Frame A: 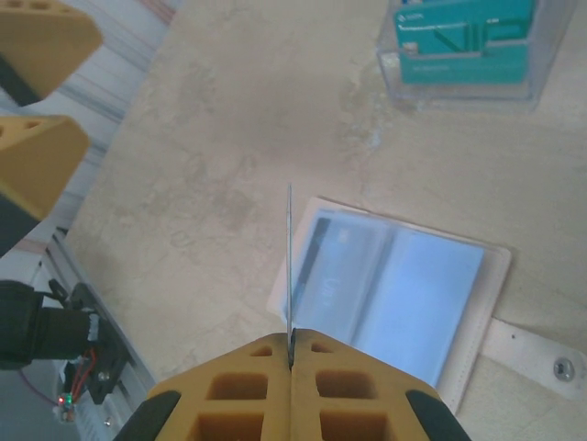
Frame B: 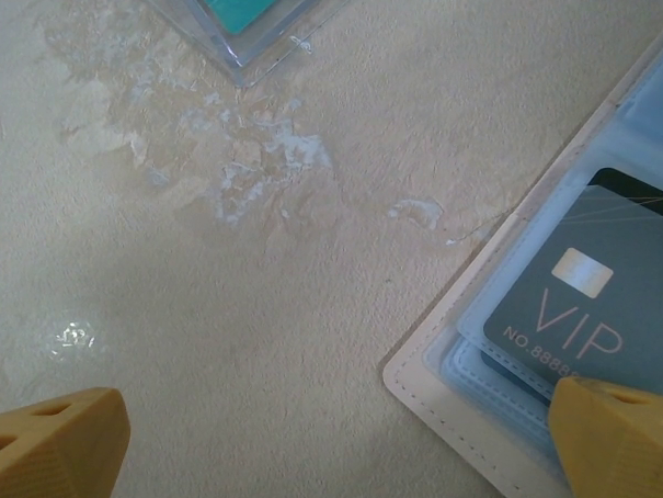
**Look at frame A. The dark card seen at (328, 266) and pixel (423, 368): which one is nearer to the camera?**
pixel (423, 368)

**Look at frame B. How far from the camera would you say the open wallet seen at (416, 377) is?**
about 11 cm

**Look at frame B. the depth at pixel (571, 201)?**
about 11 cm

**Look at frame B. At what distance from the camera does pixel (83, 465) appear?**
about 8 cm

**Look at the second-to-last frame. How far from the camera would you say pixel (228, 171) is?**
about 41 cm

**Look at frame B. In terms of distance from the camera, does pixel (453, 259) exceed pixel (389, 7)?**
no

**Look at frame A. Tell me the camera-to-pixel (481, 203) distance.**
about 23 cm

